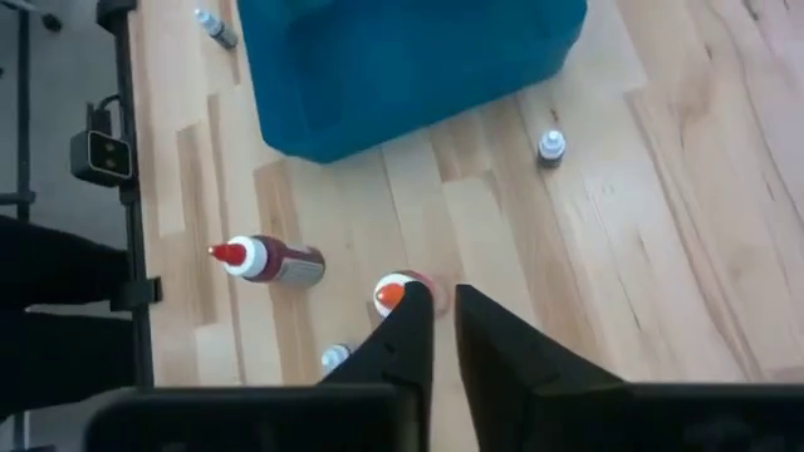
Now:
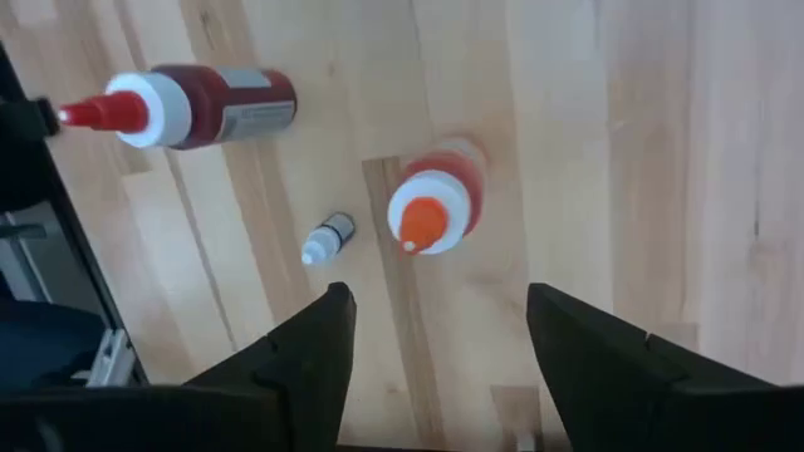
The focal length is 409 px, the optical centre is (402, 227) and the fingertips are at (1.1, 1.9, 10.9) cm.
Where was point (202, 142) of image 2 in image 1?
[267, 277]
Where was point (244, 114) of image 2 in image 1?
[293, 265]
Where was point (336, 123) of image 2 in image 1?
[350, 279]
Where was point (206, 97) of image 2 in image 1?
[275, 251]
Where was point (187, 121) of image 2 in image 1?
[264, 262]
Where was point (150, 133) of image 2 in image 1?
[243, 267]
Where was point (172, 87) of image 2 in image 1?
[260, 244]
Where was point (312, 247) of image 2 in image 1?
[328, 355]
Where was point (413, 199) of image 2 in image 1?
[387, 283]
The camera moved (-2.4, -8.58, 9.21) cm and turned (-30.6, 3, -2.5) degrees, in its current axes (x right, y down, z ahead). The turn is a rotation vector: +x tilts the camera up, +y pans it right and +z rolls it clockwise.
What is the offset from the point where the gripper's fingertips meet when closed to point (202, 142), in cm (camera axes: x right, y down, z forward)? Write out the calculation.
Same point in image 1: (267, 277)
Lens distortion: small
Without the rotation = (267, 277) rotated by (30.6, -3, 2.5) degrees = (232, 39)
Parallax in y = 39 - 142 = -103 px
Pixels from centre = 39 - 227 = -188 px
Depth = (focal length * move down - pixels from centre * move ahead) / parallax = (409 * (-8.58) - (-188) * 9.21) / (-103) = (-3509.22 - (-1731.48)) / (-103) = -1777.74 / (-103) = 17.3 cm
Right of the camera = (x - centre x) * depth / focal length = (202 - 402) * 17.3 / 409 = -8.5 cm
Down from the camera = (y - centre y) * depth / focal length = (142 - 227) * 17.3 / 409 = -3.6 cm
From the fingertips = (right, down, depth) - fingertips = (-8.5, -3.6, 17.3) - (1.1, 1.9, 10.9) = (-9.6, -5.5, 6.4) cm
Between the fingers? no
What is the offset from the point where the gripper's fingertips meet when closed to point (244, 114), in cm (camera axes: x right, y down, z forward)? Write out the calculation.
Same point in image 1: (293, 265)
Lens distortion: small
Without the rotation = (293, 265) rotated by (30.6, -3, 2.5) degrees = (260, 26)
Parallax in y = 26 - 114 = -88 px
Pixels from centre = 26 - 227 = -201 px
Depth = (focal length * move down - pixels from centre * move ahead) / parallax = (409 * (-8.58) - (-201) * 9.21) / (-88) = (-3509.22 - (-1851.21)) / (-88) = -1658.01 / (-88) = 18.8 cm
Right of the camera = (x - centre x) * depth / focal length = (244 - 402) * 18.8 / 409 = -7.3 cm
Down from the camera = (y - centre y) * depth / focal length = (114 - 227) * 18.8 / 409 = -5.2 cm
From the fingertips = (right, down, depth) - fingertips = (-7.3, -5.2, 18.8) - (1.1, 1.9, 10.9) = (-8.4, -7.1, 7.9) cm
Between the fingers? no
